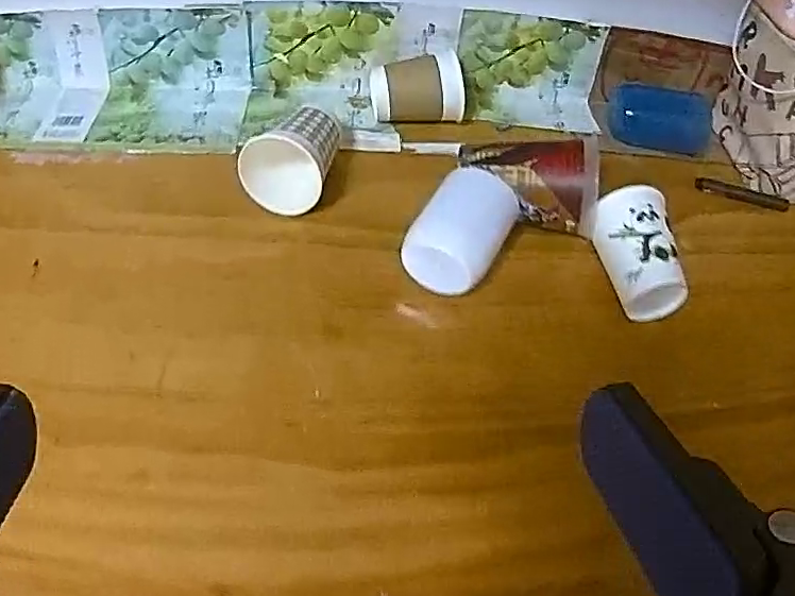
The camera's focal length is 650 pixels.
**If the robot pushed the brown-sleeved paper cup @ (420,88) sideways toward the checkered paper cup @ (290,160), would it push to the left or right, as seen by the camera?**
left

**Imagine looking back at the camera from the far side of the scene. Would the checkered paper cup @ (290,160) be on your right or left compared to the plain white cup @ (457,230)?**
right

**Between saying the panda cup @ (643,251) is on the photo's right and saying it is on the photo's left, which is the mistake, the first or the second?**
the second

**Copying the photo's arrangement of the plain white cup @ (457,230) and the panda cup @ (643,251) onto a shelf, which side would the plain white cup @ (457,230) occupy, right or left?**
left

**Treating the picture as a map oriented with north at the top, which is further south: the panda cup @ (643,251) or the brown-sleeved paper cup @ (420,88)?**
the panda cup

